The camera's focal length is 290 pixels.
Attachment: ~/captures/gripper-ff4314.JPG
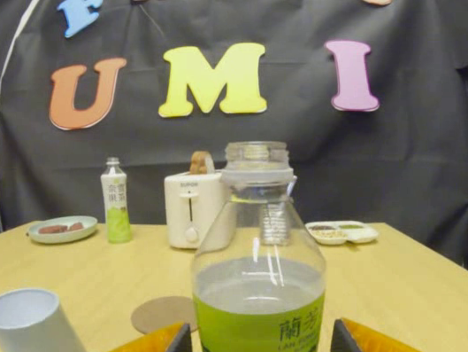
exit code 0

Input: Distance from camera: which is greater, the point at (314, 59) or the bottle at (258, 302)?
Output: The point at (314, 59)
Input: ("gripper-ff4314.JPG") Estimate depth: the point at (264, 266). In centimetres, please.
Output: 10.0 cm
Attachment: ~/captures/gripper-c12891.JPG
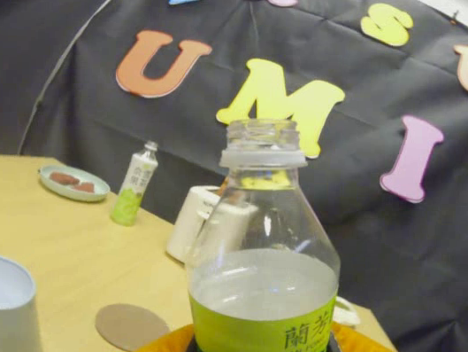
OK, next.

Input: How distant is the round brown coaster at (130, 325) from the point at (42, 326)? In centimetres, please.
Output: 12.0 cm
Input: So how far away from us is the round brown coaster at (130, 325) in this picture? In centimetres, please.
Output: 29.1 cm
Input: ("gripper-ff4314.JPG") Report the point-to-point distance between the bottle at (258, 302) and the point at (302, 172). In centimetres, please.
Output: 76.9 cm
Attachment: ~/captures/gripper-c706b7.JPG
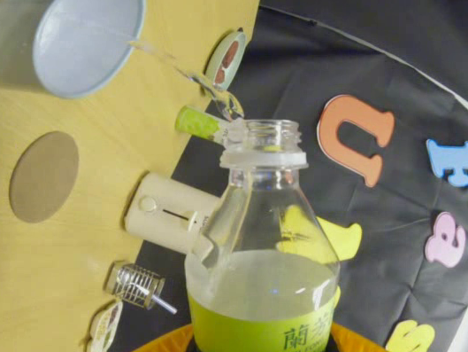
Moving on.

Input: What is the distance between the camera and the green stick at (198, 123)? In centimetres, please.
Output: 60.8 cm
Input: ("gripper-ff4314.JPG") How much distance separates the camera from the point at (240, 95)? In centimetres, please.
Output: 85.4 cm
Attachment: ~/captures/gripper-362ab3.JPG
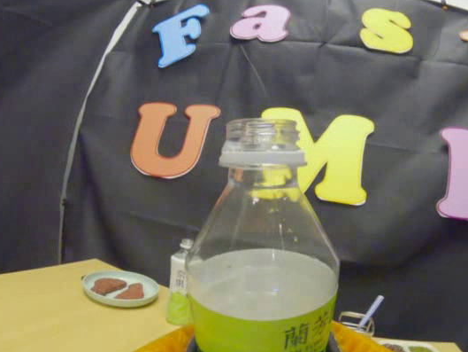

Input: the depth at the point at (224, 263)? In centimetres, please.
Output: 9.5 cm
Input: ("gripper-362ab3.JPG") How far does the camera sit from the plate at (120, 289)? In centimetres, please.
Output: 67.5 cm
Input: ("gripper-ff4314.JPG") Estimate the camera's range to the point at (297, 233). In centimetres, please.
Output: 11.0 cm
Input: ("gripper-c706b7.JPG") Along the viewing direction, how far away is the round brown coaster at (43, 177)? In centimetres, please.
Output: 30.2 cm
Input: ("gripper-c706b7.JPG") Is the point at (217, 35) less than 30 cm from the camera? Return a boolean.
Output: False
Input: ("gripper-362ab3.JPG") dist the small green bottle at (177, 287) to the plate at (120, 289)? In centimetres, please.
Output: 23.1 cm
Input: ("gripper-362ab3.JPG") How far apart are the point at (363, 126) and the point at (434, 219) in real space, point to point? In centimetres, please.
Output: 35.8 cm
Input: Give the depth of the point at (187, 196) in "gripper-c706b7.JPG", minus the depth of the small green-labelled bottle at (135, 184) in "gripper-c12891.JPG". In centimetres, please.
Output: -10.1 cm
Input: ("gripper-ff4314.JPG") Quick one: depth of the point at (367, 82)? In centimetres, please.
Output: 78.5 cm
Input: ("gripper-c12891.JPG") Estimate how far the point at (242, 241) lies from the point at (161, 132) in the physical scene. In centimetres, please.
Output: 85.3 cm
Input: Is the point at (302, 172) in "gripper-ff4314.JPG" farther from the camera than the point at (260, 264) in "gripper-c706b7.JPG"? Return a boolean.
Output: True
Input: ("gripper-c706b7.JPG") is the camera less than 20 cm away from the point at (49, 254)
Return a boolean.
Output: False
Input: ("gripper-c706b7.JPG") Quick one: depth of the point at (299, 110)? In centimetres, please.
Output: 90.8 cm
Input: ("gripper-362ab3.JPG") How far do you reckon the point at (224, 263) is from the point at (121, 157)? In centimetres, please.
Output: 101.6 cm
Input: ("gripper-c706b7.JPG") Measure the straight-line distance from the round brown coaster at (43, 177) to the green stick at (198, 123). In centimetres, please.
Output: 36.9 cm
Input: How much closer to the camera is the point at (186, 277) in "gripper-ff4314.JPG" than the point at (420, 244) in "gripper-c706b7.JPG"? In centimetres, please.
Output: 44.7 cm
